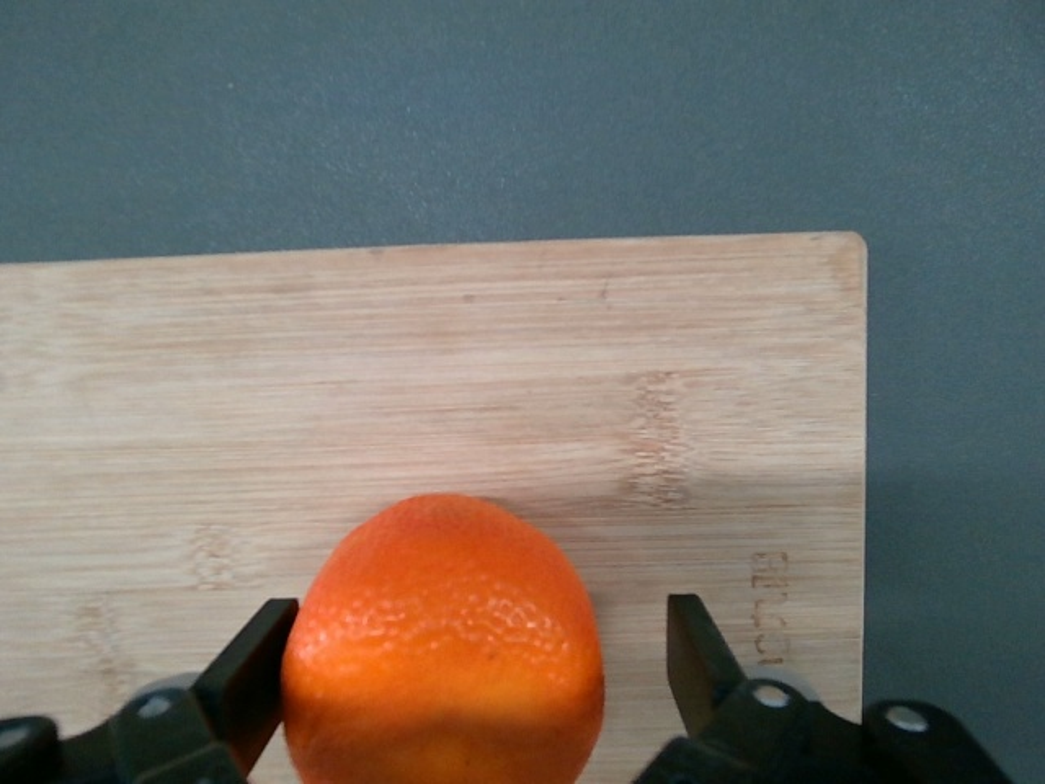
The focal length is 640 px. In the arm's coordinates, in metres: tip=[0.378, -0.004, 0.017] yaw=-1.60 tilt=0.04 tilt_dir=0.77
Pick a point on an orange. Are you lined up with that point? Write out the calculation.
Orange: at (440, 645)
Where the gripper would land: (487, 638)
Gap right in the picture ≈ -0.005 m
Gap up in the picture ≈ 0.020 m
Picture right, in the arm's axes = (cos(yaw), sin(yaw)) = (cos(-1.60), sin(-1.60)) = (-0.029, -1.000)
Picture up, in the arm's axes = (-sin(yaw), cos(yaw)) = (1.000, -0.029)
Move = gap right × picture right + gap up × picture up = -0.005 × (-0.029, -1.000) + 0.020 × (1.000, -0.029) = (0.020, 0.004) m
Target = tip + move = (0.378, -0.004) + (0.020, 0.004) = (0.398, 0.000) m
Length of the move = √(0.020² + 0.004²) = 0.02040 m
Lined up (within 0.02 m)? 0.02040 ≥ 0.02, so no
